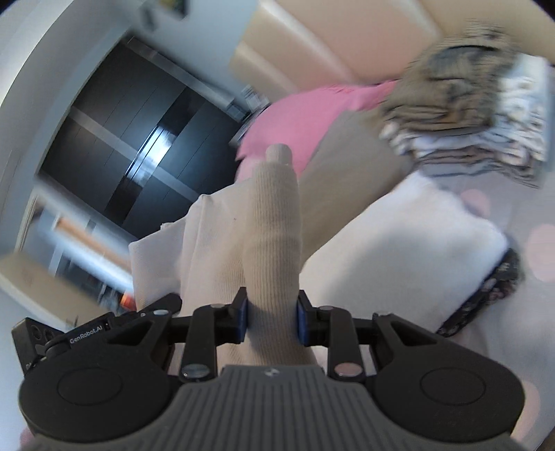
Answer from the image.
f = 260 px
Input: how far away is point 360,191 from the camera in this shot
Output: 47.0 cm or so.
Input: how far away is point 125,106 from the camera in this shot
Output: 187.6 cm or so.
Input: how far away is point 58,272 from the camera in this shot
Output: 237.8 cm or so.
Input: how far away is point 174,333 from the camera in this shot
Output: 8.2 cm or so.
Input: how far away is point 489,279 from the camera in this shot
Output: 20.8 cm or so.
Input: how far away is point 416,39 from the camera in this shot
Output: 44.7 cm or so.
